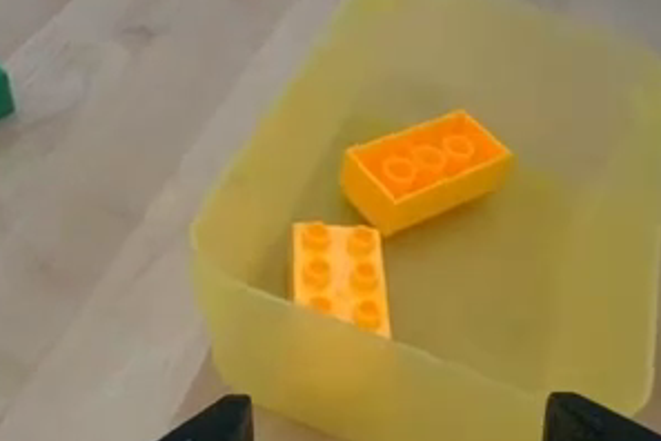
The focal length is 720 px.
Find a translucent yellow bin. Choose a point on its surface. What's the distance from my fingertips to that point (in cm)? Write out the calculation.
Where the fingertips would meet: at (395, 438), depth ≈ 11.0 cm
Translucent yellow bin: at (524, 279), depth ≈ 28.4 cm
Ahead = object depth - fingertip depth = 28.4 - 11.0 = 17.4 cm
Right of the fingertips ≈ 6.7 cm
Down from the fingertips ≈ -3.2 cm
Straight-line distance = √(ahead² + right² + down²) = √(17.4² + 6.7² + (-3.2)²) = 18.9 cm
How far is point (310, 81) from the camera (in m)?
0.248
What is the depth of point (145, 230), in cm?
26.6
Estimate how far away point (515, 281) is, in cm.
28.2
